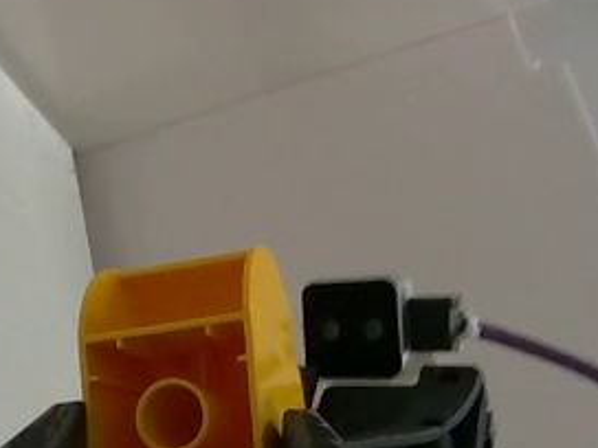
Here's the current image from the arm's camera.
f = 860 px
Is distance camera to the spot at pixel (359, 326) smaller than 0.5 metres? (Y/N)
Y
The spot at pixel (56, 229) — depth in m?
0.818 metres
What's the z-distance of the spot at pixel (519, 442) from the camera in m?
0.799 metres
Of the spot at pixel (478, 392) and the spot at pixel (165, 238), which has the smaller depth?
the spot at pixel (478, 392)
